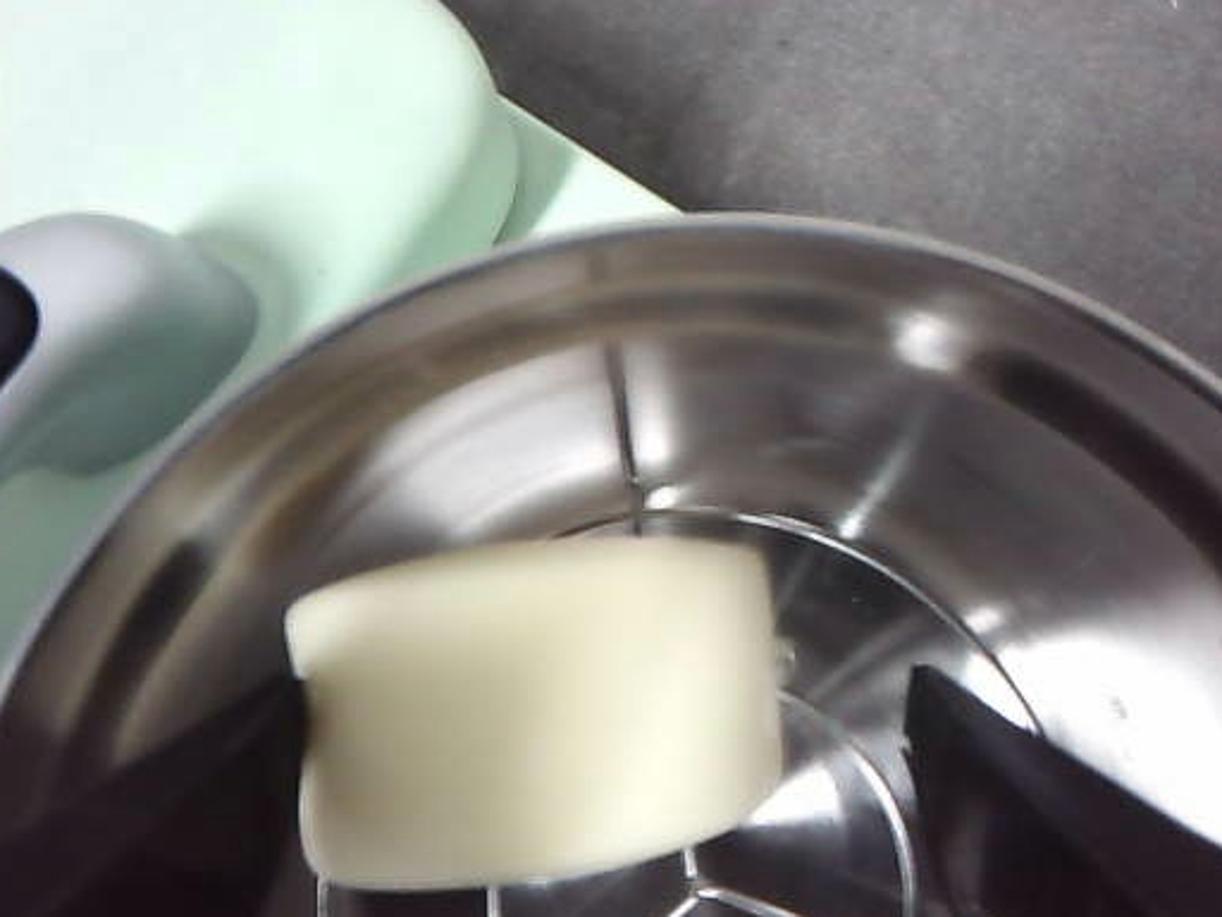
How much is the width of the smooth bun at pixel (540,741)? Around 0.036 meters
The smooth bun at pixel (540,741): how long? Around 0.055 meters
